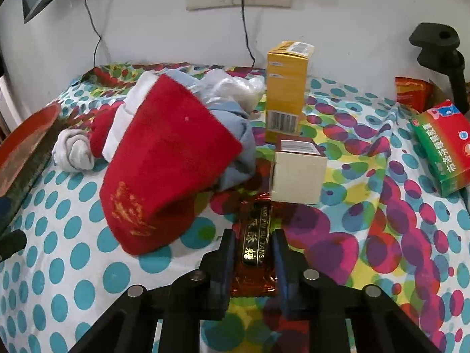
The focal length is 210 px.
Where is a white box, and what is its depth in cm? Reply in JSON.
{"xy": [299, 174], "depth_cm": 10.6}
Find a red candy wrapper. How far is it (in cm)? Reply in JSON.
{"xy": [254, 244], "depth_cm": 11.5}
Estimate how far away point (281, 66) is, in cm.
12.9
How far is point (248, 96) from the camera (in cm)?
19.6
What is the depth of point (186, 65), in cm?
32.2
